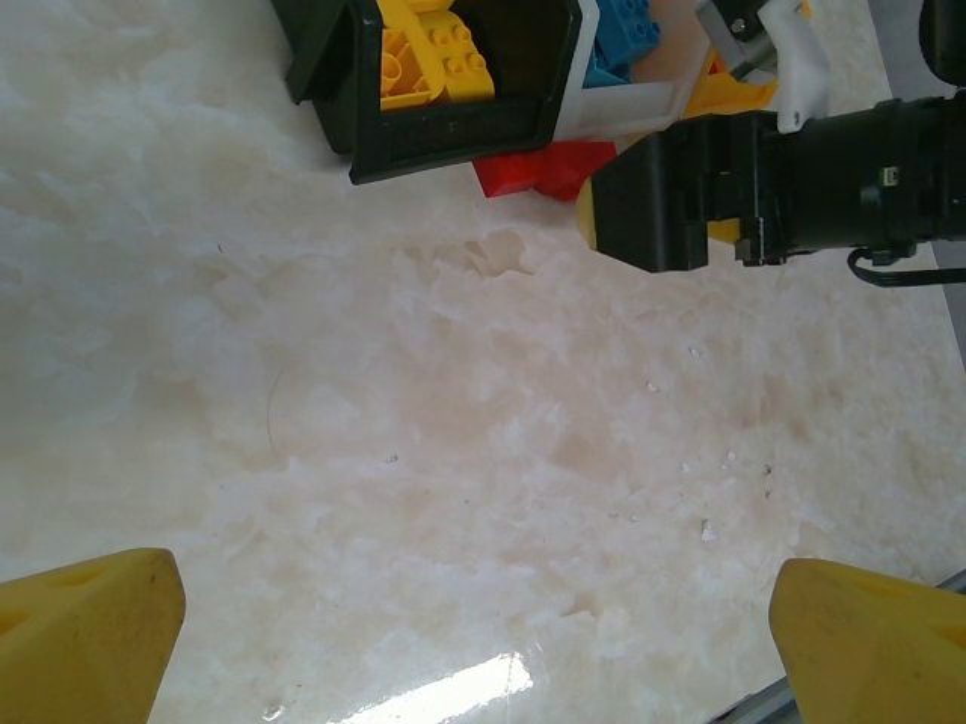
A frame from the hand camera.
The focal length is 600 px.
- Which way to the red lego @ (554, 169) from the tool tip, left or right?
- right
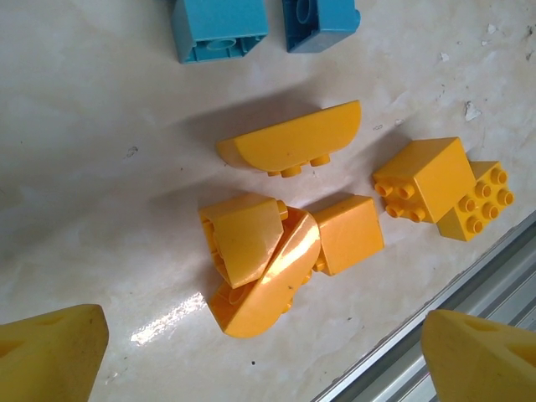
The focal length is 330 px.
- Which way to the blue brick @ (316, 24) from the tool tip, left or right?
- right
